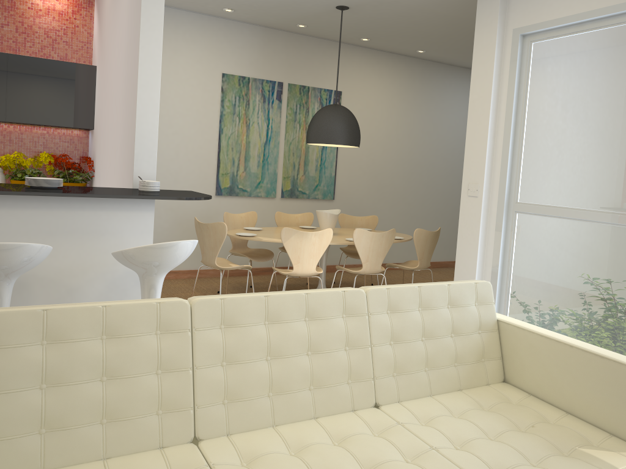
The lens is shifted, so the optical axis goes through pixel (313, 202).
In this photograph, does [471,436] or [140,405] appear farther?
[471,436]

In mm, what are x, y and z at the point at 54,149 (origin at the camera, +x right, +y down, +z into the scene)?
(-2769, -565, 5801)

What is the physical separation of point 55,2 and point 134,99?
106 inches

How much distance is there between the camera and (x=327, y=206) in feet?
24.7

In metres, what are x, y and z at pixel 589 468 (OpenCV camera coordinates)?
(0.98, 0.94, 1.92)

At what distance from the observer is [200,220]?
21.8 feet

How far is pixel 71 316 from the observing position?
70.3 inches

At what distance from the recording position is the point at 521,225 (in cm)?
446

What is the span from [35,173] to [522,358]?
472cm

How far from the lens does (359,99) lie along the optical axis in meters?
7.64

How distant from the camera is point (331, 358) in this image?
222 centimetres

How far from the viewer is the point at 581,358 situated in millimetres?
2329

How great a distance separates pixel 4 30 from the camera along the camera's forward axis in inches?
216

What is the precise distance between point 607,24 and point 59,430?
4113mm

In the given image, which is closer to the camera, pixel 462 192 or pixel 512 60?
pixel 512 60

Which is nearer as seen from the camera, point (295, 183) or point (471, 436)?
point (471, 436)

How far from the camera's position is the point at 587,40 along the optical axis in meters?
4.00

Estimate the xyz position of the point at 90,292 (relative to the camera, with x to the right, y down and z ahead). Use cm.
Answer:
(-130, 52, 315)

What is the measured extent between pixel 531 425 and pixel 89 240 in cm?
247

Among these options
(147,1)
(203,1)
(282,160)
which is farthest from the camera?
(282,160)

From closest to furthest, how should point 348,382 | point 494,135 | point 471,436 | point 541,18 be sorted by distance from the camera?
1. point 471,436
2. point 348,382
3. point 541,18
4. point 494,135

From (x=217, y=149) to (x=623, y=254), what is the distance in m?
4.54

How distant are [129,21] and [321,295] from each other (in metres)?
2.93
